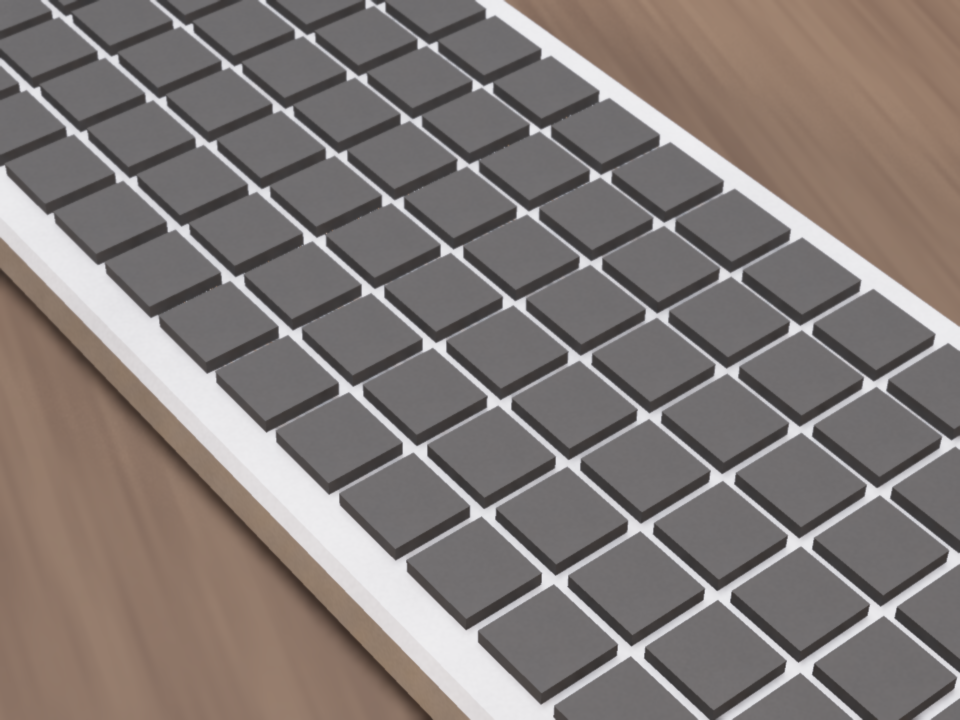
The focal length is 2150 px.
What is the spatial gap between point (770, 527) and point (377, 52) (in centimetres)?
15.3

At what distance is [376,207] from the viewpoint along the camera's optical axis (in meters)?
0.426

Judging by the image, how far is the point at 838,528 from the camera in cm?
36.3

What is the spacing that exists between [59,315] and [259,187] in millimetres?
48

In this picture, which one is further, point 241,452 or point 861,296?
point 861,296

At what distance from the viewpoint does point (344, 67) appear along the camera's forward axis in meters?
0.461

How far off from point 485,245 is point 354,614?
0.289 ft

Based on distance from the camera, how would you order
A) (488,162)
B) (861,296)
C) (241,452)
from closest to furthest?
1. (241,452)
2. (861,296)
3. (488,162)

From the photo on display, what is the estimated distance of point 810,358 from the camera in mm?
393

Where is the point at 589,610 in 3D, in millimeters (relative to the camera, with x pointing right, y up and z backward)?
(18, -41, -353)

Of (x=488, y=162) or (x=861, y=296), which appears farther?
(x=488, y=162)

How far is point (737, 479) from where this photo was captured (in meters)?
0.372

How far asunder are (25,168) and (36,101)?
0.022 metres

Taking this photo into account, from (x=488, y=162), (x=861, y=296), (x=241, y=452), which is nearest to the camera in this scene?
(x=241, y=452)

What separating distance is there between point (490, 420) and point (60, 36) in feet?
0.484

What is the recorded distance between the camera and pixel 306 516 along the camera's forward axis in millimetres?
367

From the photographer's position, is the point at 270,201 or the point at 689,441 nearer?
the point at 689,441

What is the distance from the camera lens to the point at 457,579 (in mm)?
353

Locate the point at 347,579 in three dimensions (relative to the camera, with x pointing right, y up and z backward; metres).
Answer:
(-0.022, -0.037, -0.358)

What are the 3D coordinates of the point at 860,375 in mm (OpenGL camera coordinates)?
(69, -3, -390)

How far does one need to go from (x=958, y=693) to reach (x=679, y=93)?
181 millimetres

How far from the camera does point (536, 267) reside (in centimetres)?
41.0

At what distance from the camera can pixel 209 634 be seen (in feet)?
1.199
